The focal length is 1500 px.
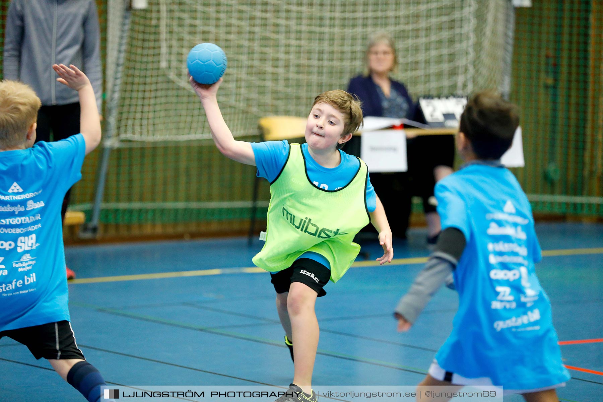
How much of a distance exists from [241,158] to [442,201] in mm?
1435

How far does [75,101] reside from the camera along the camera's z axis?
884 centimetres

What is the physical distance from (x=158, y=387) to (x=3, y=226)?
1.25 metres

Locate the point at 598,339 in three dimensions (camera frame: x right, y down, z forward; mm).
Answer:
(1420, 660, 7172)

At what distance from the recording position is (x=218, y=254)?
12.7 metres

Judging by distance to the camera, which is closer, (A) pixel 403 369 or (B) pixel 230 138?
(B) pixel 230 138

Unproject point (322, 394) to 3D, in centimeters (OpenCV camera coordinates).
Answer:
(8, 70, 543)

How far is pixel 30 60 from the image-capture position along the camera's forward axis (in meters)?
8.88

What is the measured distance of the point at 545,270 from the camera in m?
11.2

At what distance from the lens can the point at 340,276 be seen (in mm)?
5492

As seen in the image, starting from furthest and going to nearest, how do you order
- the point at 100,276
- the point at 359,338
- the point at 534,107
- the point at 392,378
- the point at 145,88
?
the point at 534,107 → the point at 145,88 → the point at 100,276 → the point at 359,338 → the point at 392,378

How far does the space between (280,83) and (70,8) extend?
19.1ft

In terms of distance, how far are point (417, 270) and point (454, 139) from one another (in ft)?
6.99

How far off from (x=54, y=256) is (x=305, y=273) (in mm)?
1007

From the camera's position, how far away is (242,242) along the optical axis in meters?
14.3

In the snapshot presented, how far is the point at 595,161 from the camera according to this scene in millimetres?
18031

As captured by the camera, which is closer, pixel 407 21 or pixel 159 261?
pixel 159 261

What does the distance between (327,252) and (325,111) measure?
0.51m

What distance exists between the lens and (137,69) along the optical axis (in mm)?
13648

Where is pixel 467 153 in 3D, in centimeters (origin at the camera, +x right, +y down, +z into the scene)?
(46, -13, 412)

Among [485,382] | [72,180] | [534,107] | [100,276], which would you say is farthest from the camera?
[534,107]

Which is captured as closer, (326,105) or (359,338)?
(326,105)

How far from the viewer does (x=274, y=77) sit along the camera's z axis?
14.8 metres
